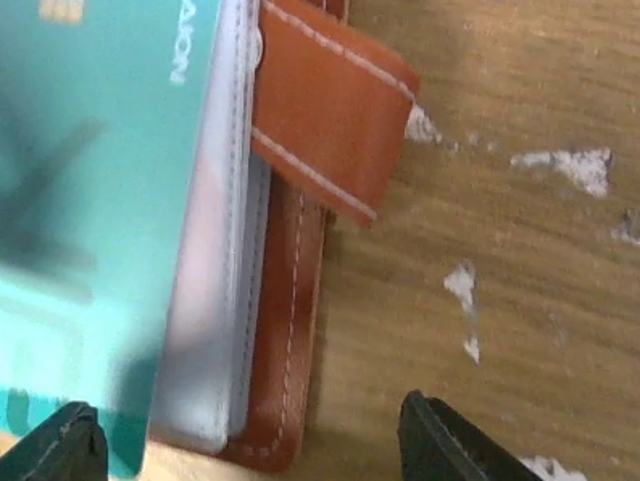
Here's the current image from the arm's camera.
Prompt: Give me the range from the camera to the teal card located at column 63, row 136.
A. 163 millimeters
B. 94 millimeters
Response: B.

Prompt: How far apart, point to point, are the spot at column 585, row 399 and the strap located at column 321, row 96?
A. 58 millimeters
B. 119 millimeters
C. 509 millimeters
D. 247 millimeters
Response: A.

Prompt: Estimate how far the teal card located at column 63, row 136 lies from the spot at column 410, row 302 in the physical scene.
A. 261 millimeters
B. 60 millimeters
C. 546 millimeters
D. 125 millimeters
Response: B.

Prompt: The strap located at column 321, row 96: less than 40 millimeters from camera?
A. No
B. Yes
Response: A.

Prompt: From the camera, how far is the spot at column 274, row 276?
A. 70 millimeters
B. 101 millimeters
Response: B.

